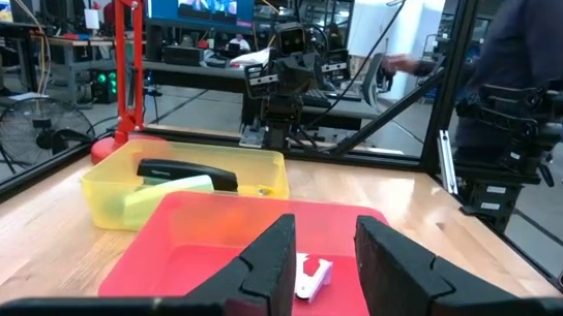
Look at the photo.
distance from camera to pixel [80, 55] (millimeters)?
4811 mm.

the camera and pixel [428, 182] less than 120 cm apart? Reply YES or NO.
YES.

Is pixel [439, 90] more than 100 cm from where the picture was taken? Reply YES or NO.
NO.

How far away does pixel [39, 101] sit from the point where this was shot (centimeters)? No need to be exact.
233 cm.

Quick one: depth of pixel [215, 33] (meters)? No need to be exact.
1.44 m.

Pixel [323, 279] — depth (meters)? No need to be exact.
0.35 m.

